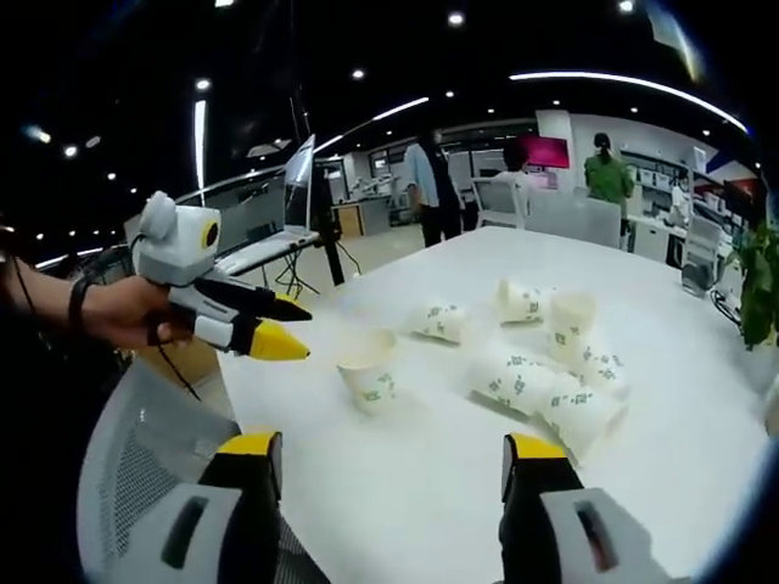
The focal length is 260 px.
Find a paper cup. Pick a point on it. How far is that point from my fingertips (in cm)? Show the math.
Where the fingertips would meet: pixel (411, 415), depth ≈ 12.8 cm
Paper cup: pixel (366, 365), depth ≈ 24.8 cm
Forward = object depth − fingertip depth = 24.8 − 12.8 = 12.0 cm
Right of the fingertips ≈ -3.4 cm
Down from the fingertips ≈ -0.2 cm
Straight-line distance = √(forward² + right² + down²) = √(12.0² + (-3.4)² + (-0.2)²) = 12.5 cm
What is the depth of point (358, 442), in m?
0.25
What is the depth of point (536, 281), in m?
0.53
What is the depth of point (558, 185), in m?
2.13
